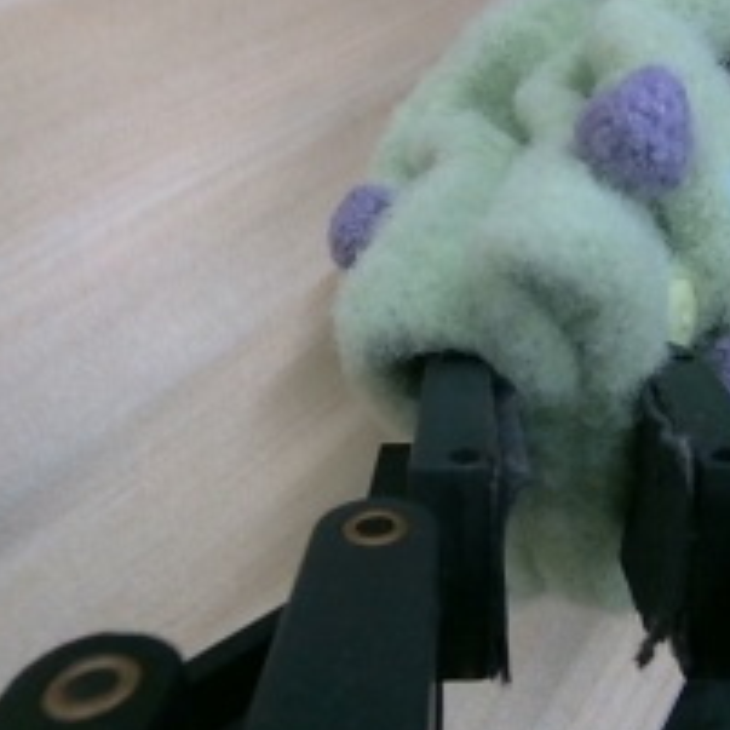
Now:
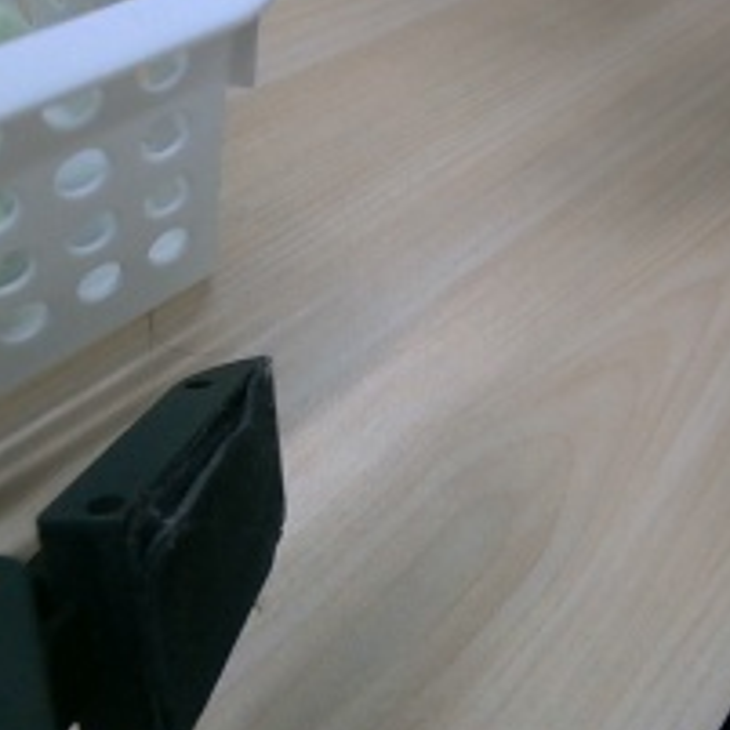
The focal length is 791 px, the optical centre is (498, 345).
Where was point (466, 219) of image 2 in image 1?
[201, 279]
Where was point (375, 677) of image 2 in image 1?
out of view
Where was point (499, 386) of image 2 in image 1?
[219, 558]
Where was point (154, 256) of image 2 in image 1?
out of view
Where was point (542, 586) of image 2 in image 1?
out of view
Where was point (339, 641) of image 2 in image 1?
out of view
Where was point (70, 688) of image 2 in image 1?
on the gripper
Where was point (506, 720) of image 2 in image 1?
out of view
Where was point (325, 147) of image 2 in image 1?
out of view
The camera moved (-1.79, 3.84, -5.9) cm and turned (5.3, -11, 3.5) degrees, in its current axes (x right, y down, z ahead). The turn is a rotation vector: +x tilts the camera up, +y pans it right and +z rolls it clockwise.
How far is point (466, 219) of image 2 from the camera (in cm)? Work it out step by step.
Match in image 1: (201, 279)
Lens distortion: small
Corrected for the turn = (201, 279) rotated by (-5.3, 11, -3.5) degrees = (364, 367)
Parallax in y = 367 - 219 = 148 px
Pixels from centre = 367 - 345 = 22 px
Depth = (focal length * move down - pixels from centre * move ahead) / parallax = (791 * 3.84 - 22 * (-5.9)) / 148 = (3037.44 - (-129.8)) / 148 = 3167.24 / 148 = 21.4 cm
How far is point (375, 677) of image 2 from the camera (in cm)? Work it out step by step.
Match in image 1: out of view, so can't triangulate
Depth by eye ≈ 14.5 cm
